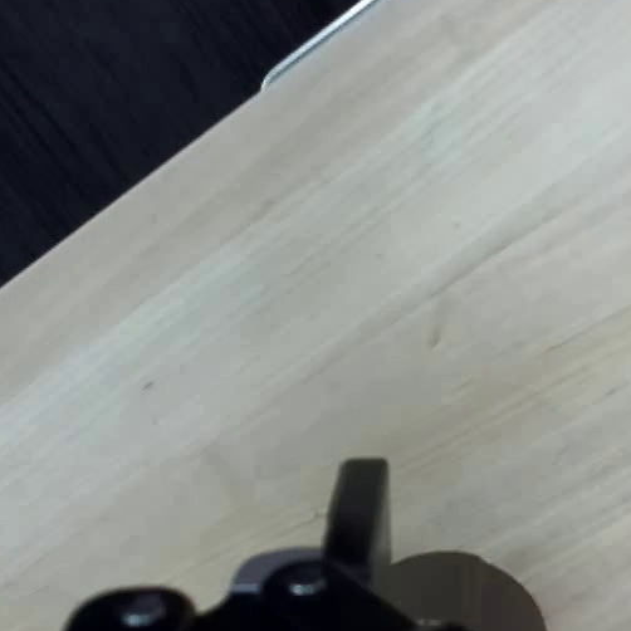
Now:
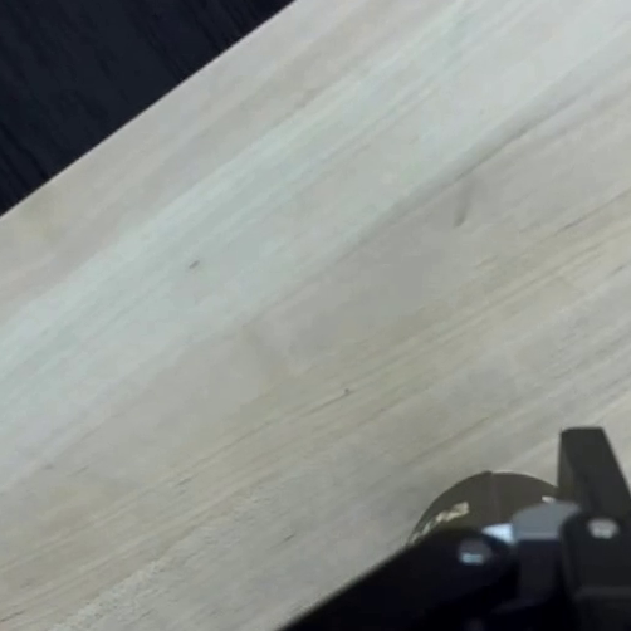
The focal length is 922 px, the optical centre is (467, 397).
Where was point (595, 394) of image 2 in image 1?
[583, 522]
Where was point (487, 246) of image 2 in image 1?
[464, 369]
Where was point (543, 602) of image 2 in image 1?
on the gripper
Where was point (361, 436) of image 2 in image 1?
hidden
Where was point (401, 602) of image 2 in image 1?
on the gripper
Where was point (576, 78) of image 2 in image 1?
[563, 187]
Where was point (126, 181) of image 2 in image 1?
[71, 298]
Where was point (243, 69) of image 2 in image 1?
[191, 178]
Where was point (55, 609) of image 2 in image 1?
out of view
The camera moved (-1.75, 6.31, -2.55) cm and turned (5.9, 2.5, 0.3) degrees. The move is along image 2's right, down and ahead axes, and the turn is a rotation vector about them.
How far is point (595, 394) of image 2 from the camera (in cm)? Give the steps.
In image 1: (583, 522)
Lens distortion: small
Corrected for the turn = (583, 522) rotated by (-5.9, -2.5, -0.3) degrees = (545, 619)
Parallax in y = 619 - 394 = 225 px
Pixels from centre = 619 - 397 = 222 px
Depth = (focal length · move down - pixels from centre · move ahead) / parallax = (922 · 6.31 - 222 · (-2.55)) / 225 = (5817.82 - (-566.1)) / 225 = 6383.92 / 225 = 28.4 cm
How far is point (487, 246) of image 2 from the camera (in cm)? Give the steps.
In image 1: (464, 369)
Lens distortion: small
Corrected for the turn = (464, 369) rotated by (-5.9, -2.5, -0.3) degrees = (424, 464)
Parallax in y = 464 - 246 = 218 px
Pixels from centre = 464 - 397 = 67 px
Depth = (focal length · move down - pixels from centre · move ahead) / parallax = (922 · 6.31 - 67 · (-2.55)) / 218 = (5817.82 - (-170.85)) / 218 = 5988.67 / 218 = 27.5 cm
